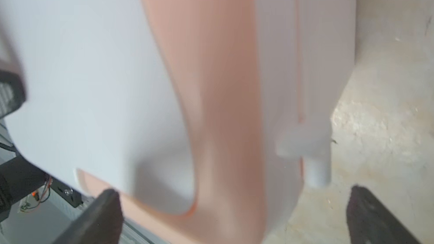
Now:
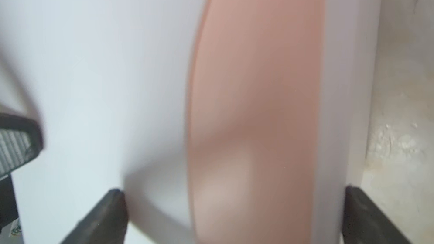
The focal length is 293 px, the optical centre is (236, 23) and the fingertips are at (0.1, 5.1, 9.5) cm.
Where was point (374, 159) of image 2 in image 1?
[375, 169]
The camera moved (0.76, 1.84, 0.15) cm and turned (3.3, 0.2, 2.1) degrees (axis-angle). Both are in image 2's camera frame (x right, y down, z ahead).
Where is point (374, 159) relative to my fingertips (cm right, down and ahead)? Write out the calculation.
In image 1: (375, 169)
Lens distortion: small
Corrected for the turn = (375, 169) rotated by (-3.3, -0.2, -2.1) degrees = (384, 185)
Shift in y = 185 - 159 = 26 px
Pixels from centre = 185 - 23 = 162 px
Depth = (focal length * move down - pixels from centre * move ahead) / shift = (293 * 1.84 - 162 * 0.15) / 26 = (539.12 - 24.3) / 26 = 514.82 / 26 = 19.8 cm
Right of the camera ~ 9.3 cm
Down from the camera ~ 8.5 cm
Offset = (right, down, depth) - fingertips = (9.3, 8.5, 19.8) - (0.1, 5.1, 9.5) = (9.2, 3.4, 10.3) cm
Between the fingers? no
